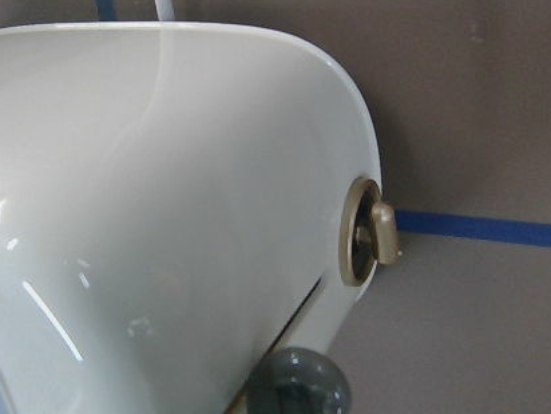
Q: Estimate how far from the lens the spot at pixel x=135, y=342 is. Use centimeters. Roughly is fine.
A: ~14 centimeters.
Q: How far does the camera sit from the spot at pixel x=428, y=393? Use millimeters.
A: ~305 millimeters.
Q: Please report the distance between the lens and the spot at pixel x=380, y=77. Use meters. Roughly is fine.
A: ~0.24 meters.
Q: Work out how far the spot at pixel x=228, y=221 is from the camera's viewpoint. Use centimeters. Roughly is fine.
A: ~16 centimeters.
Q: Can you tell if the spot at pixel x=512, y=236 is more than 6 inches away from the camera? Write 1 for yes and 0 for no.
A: 1
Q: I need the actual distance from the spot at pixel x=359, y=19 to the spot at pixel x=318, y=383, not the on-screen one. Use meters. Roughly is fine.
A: ~0.14 meters.
